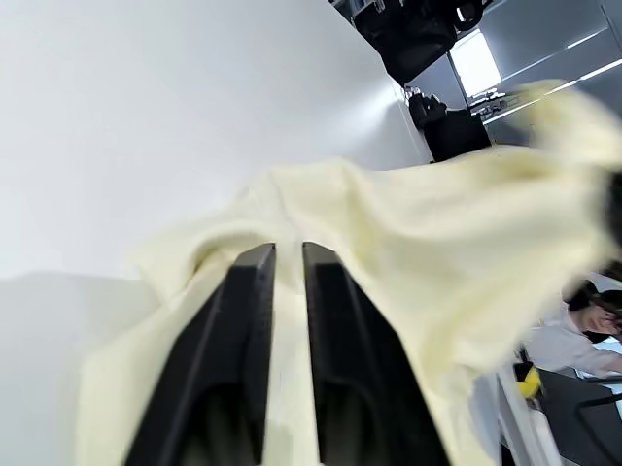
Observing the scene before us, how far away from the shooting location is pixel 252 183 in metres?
0.187

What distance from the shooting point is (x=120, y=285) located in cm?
11.2

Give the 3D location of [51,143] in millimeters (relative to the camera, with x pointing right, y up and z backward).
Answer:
(-98, 39, -109)

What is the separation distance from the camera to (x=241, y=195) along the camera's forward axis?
177 millimetres

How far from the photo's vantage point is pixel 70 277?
0.103 m

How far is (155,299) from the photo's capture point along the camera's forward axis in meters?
0.117

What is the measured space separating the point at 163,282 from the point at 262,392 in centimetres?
7.5

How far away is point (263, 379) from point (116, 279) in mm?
81

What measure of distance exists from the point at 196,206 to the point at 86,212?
0.047 metres

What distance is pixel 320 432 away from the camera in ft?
0.208

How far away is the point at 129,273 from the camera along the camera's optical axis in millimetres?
115

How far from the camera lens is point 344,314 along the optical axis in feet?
0.215

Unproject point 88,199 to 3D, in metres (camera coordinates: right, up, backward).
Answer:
(-0.087, 0.019, -0.113)

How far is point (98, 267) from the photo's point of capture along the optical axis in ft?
0.360

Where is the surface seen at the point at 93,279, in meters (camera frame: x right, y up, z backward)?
(-0.081, -0.012, -0.108)

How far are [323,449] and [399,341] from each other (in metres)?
0.029
